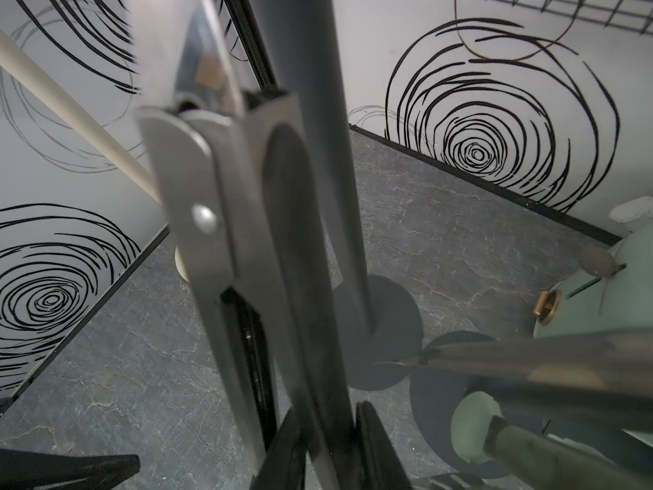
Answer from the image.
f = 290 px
Q: What's nearer the camera in this picture, pixel x=375, y=387 or pixel x=466, y=194? Answer in a sentence.
A: Comparing pixel x=375, y=387 and pixel x=466, y=194, the smaller distance from the camera belongs to pixel x=375, y=387.
Q: What is the distance between the camera and pixel x=551, y=244? Round it. Answer in a sentence.
A: The image puts pixel x=551, y=244 at a depth of 39 cm.
Q: farther from camera: pixel x=100, y=8 than pixel x=43, y=462?
A: Yes.
Q: Work out whether pixel x=375, y=82 or pixel x=592, y=201 is the more distant one. Answer in a sentence.
A: In terms of distance to the camera, between pixel x=375, y=82 and pixel x=592, y=201 the larger belongs to pixel x=375, y=82.
Q: Report the point-to-point distance between pixel x=375, y=387 and pixel x=100, y=8. Round it. Answer in a sentence.
A: Pixel x=375, y=387 and pixel x=100, y=8 sit about 57 cm from each other.
Q: How much distance lies between pixel x=466, y=194 and pixel x=592, y=201, point to point? Round it. Answer in a sentence.
A: distance from pixel x=466, y=194 to pixel x=592, y=201 is roughly 16 cm
